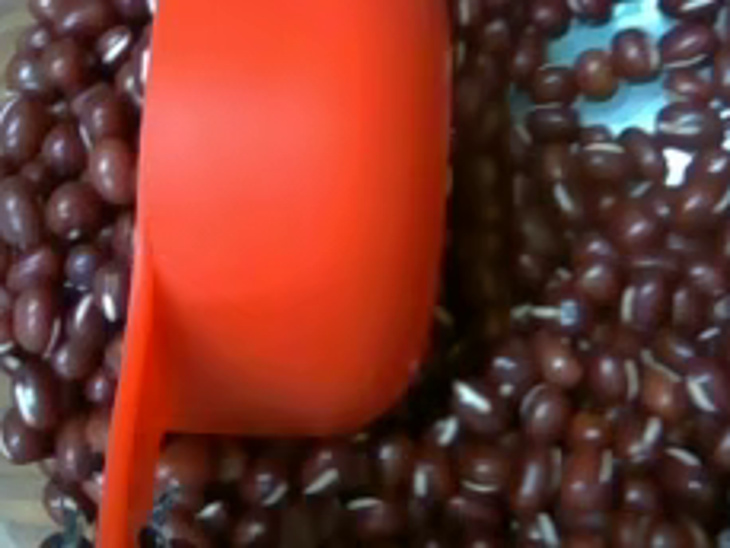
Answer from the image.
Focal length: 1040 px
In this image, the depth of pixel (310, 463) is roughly 13.2 cm.
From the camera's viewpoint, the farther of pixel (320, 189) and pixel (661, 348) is pixel (661, 348).
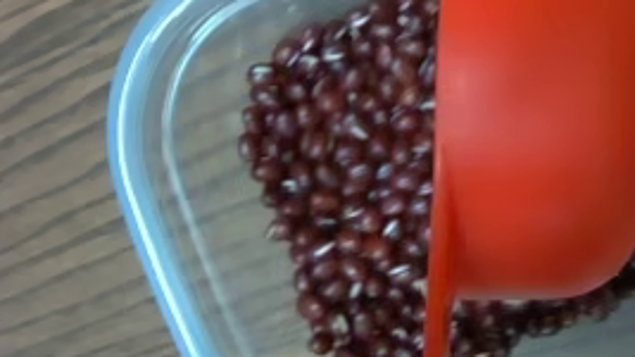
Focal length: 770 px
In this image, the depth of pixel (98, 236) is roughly 26.2 cm.
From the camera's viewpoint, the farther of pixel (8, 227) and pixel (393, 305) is pixel (8, 227).
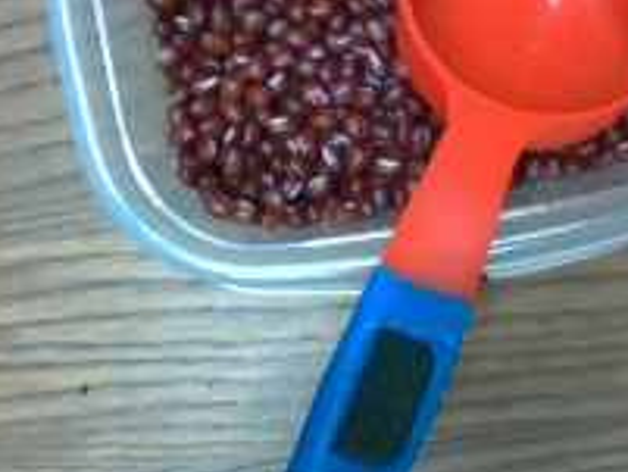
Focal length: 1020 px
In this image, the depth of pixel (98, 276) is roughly 30.0 cm.
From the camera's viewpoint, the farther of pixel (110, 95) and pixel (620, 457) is pixel (620, 457).
